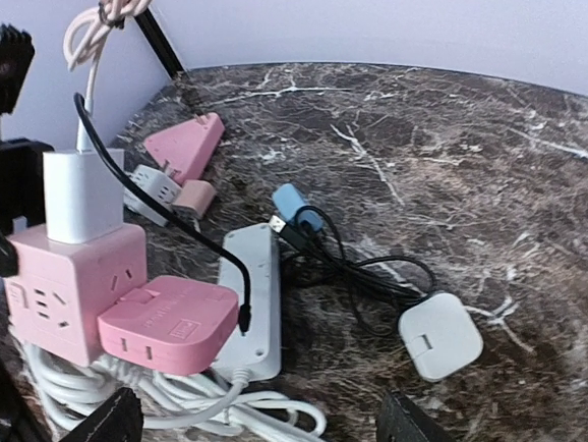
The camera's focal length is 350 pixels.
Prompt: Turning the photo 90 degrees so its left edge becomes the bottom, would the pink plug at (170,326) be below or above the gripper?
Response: below

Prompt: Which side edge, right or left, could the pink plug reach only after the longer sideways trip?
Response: right

